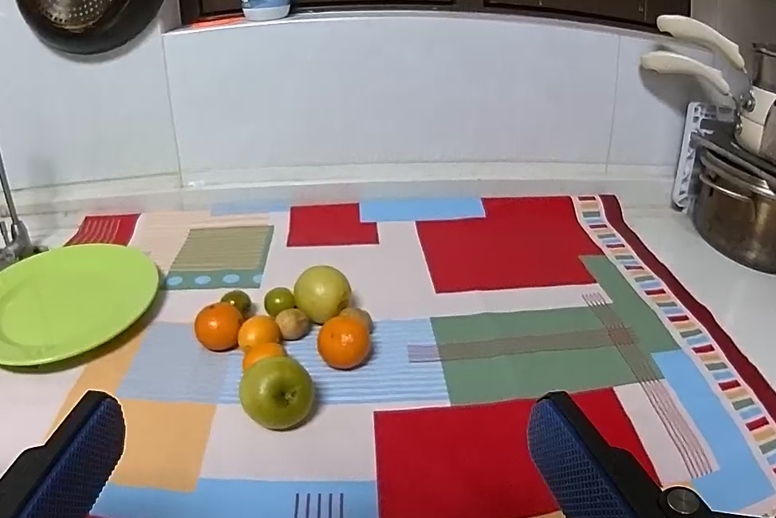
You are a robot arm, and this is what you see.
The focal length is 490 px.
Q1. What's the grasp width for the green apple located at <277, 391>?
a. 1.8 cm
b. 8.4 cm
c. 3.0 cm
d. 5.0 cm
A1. d

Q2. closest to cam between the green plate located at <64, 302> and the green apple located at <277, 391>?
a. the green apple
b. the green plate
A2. a

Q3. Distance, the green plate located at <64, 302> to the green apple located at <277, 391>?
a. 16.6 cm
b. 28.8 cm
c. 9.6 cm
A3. b

